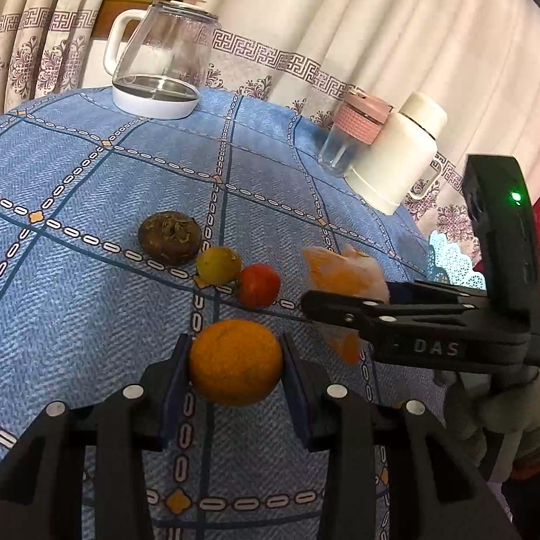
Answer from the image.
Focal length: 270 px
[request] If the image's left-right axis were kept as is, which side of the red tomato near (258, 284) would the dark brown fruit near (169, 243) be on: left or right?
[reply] left
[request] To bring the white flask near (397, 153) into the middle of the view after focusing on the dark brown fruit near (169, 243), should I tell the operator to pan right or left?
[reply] right
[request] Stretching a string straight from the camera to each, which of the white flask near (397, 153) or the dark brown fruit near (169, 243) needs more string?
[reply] the white flask
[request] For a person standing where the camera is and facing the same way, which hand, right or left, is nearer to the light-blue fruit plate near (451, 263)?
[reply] right
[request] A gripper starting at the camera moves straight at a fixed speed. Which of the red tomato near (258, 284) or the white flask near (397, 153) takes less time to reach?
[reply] the red tomato
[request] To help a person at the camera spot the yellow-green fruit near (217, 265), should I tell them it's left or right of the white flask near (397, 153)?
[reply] left
